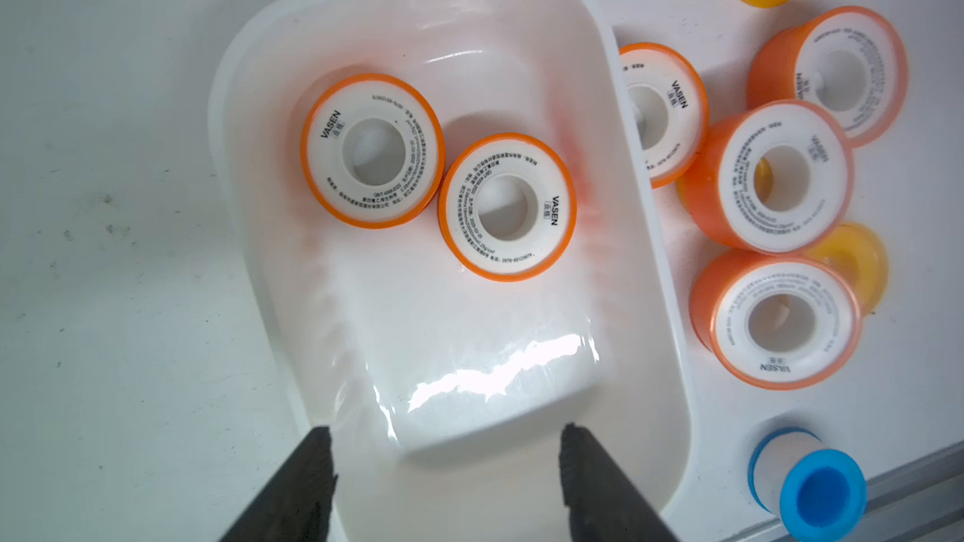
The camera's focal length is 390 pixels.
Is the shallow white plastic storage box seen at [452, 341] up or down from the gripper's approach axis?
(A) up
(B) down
B

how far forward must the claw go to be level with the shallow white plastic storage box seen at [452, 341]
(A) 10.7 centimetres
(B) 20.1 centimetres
A

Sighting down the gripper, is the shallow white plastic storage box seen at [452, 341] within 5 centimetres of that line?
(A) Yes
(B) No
B

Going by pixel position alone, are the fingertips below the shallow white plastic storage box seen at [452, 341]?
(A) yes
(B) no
A

